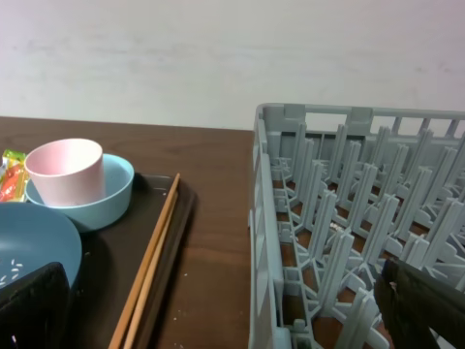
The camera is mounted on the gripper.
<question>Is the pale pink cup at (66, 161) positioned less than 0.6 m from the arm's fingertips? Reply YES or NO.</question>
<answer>YES</answer>
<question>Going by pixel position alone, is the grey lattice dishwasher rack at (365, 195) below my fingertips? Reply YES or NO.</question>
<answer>NO</answer>
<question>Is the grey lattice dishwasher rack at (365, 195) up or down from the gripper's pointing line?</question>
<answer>down</answer>
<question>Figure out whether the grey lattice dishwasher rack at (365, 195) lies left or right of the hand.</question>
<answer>right</answer>
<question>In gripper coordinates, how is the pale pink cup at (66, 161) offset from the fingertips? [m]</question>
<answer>0.169 to the left, 0.062 down, 0.249 forward</answer>
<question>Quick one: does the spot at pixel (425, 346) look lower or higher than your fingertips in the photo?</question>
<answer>lower</answer>
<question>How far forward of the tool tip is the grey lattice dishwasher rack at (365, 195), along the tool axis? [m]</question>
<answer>0.218</answer>
